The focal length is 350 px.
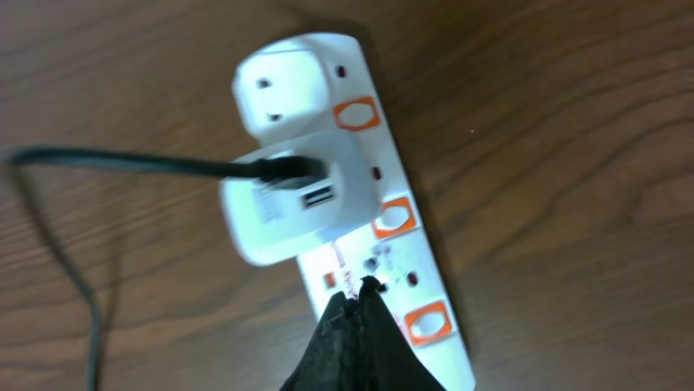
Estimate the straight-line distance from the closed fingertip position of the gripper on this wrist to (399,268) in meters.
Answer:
0.083

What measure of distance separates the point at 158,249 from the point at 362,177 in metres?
0.154

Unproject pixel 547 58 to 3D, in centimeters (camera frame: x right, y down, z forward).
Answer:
(10.7, -7.2, 18.4)

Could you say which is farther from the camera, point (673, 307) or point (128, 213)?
point (128, 213)

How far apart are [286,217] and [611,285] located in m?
0.166

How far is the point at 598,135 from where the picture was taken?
0.588 feet

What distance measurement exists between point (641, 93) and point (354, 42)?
0.485 ft

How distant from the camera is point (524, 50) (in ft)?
0.611

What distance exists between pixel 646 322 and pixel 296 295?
0.182 meters

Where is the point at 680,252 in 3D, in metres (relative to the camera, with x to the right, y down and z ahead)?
(0.166, 0.029, 0.172)

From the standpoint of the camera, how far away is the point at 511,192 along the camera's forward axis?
0.186m

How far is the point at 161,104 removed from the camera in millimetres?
225

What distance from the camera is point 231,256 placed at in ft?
0.706

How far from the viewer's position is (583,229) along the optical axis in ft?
0.588

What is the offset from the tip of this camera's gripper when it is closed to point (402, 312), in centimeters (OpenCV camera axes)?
(2.9, 2.2, 7.5)

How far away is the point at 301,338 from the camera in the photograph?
0.678 ft

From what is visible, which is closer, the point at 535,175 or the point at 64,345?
the point at 535,175

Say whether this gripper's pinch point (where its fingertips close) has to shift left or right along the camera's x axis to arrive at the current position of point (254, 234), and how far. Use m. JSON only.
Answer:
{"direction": "left", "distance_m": 0.038}

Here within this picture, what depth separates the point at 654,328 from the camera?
6.79 inches

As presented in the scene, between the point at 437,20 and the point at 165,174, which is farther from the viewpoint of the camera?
the point at 165,174

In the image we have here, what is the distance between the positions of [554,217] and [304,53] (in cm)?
15.4

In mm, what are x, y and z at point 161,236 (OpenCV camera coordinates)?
(-117, 27, 224)

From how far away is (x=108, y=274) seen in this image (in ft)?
0.760

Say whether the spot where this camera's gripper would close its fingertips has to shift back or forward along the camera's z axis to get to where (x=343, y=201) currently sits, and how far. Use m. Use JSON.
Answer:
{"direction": "forward", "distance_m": 0.050}

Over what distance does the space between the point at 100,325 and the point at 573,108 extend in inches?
12.42
